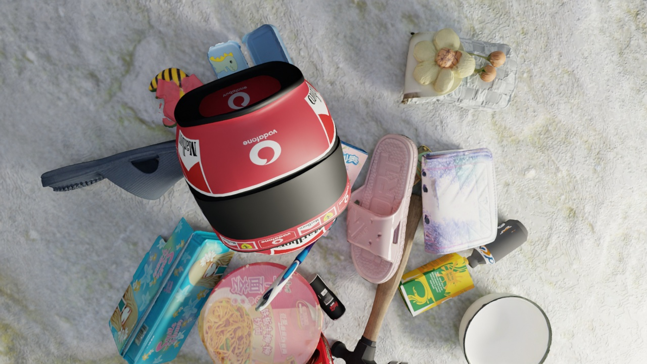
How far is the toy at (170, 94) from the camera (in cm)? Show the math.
Edges: (195, 75), (163, 124)
True size ≈ 9.0 cm
Apparent size = √((195 − 163)² + (124 − 75)²) = 59 px
Focal length ≈ 460 px
Depth = focal length × true size ÷ apparent size = 460 × 9.0 ÷ 59 = 70.2 cm
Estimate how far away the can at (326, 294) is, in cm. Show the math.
Edges: (309, 277), (340, 317)
True size ≈ 8.5 cm
Apparent size = √((340 − 309)² + (317 − 277)²) = 51 px
Depth = focal length × true size ÷ apparent size = 460 × 8.5 ÷ 51 = 76.7 cm
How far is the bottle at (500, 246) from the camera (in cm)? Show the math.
Edges: (470, 267), (523, 225)
True size ≈ 11.5 cm
Apparent size = √((523 − 470)² + (267 − 225)²) = 68 px
Depth = focal length × true size ÷ apparent size = 460 × 11.5 ÷ 68 = 77.8 cm
